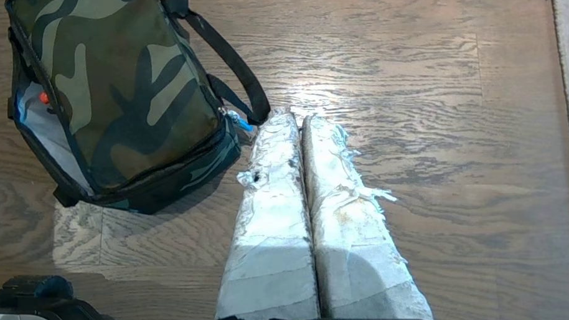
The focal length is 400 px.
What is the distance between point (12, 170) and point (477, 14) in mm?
815

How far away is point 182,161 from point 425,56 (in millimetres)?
443

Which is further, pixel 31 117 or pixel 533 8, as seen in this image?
pixel 533 8

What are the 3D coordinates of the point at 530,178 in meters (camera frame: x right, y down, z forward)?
(0.386, 0.030, 0.653)

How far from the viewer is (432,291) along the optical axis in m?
0.624

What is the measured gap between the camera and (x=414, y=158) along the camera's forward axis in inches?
25.76

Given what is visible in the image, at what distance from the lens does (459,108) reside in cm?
66.8

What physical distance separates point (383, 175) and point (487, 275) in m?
0.215

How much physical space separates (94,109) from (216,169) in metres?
0.185

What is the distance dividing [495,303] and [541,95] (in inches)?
13.40

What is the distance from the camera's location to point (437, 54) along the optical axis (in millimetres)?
682

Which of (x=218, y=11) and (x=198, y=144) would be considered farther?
(x=218, y=11)

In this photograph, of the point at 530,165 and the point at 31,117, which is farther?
the point at 530,165

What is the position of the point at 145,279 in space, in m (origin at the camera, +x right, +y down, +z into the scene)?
(-0.214, 0.184, 0.615)

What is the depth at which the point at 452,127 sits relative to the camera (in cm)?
66.3

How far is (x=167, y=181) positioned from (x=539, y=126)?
0.585 m

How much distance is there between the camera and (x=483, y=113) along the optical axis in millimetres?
667

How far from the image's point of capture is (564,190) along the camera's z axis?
25.66 inches

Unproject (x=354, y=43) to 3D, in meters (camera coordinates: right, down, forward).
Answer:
(0.118, -0.196, 0.683)

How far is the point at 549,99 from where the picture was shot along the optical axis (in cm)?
67.2

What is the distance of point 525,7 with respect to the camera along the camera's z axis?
2.283 ft
